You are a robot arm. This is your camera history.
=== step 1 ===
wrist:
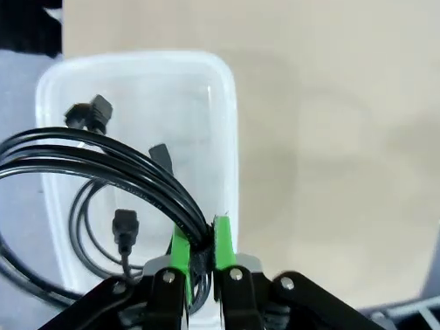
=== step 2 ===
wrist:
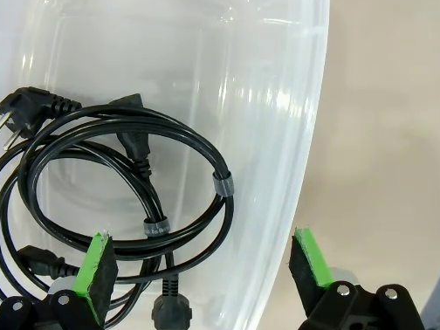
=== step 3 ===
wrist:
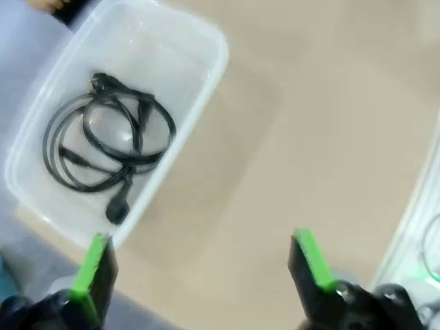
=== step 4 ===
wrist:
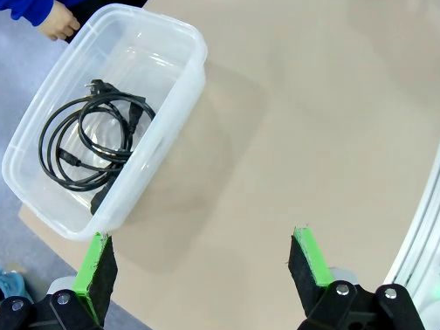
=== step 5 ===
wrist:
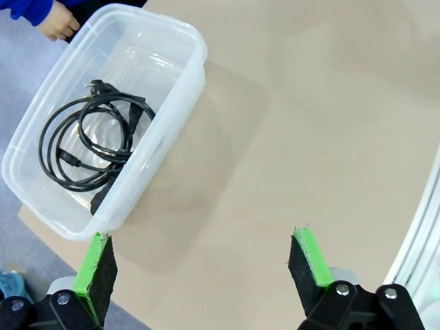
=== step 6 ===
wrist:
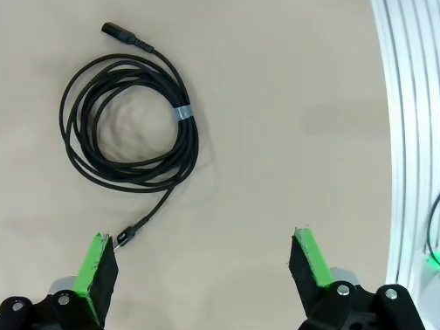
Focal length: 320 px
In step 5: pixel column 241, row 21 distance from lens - 52.4 cm
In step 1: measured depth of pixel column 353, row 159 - 42.2 cm
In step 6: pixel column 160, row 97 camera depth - 30.5 cm
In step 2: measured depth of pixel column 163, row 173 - 25.7 cm
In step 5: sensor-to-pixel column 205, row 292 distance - 43.4 cm
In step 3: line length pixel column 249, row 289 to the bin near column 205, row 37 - 37.5 cm
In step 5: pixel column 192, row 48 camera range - 43.1 cm
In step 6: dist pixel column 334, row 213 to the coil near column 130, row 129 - 23.4 cm
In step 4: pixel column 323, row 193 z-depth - 43.9 cm
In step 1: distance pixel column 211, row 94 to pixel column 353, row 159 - 21.9 cm
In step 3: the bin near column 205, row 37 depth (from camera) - 39.3 cm
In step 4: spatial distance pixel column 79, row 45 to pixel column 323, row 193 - 43.6 cm
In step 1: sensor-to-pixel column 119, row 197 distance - 42.7 cm
